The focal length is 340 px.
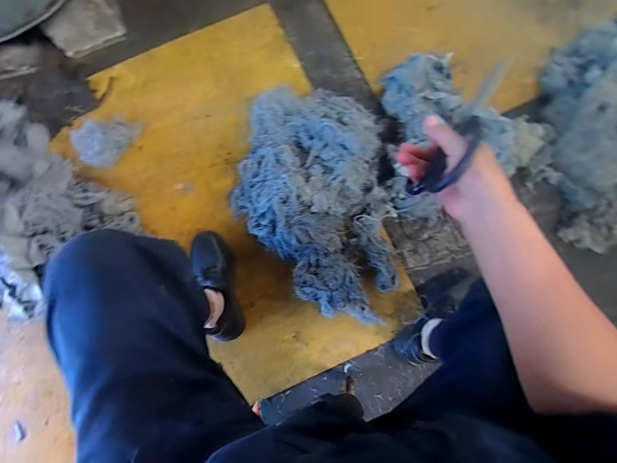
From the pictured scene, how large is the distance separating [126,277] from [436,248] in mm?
687

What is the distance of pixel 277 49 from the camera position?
967 millimetres

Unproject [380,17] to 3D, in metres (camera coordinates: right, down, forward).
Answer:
(0.212, -0.625, 0.980)

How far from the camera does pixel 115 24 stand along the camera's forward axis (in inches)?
37.72

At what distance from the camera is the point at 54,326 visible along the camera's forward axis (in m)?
0.37

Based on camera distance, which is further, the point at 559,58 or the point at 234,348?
the point at 559,58

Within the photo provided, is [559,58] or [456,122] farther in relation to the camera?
[559,58]

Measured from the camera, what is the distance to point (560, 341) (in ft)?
0.98

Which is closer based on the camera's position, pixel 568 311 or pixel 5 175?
pixel 568 311

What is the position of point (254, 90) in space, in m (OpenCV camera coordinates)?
(-0.152, -0.395, 0.939)

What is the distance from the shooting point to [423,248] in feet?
2.72

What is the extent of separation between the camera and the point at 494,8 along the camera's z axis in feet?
3.31

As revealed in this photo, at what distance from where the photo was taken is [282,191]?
0.76 metres

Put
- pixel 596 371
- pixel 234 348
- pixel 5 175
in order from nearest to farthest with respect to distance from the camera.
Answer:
1. pixel 596 371
2. pixel 5 175
3. pixel 234 348

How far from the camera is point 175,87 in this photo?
95.6 cm

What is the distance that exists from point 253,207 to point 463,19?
832 millimetres

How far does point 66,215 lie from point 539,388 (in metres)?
0.87

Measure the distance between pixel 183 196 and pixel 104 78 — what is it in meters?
0.43

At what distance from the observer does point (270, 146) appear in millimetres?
850

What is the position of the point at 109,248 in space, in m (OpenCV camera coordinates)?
(-0.225, 0.019, 0.380)

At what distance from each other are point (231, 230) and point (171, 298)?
1.460ft

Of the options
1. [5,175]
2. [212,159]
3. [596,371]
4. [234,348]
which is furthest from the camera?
[212,159]

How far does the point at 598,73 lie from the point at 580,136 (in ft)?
0.68
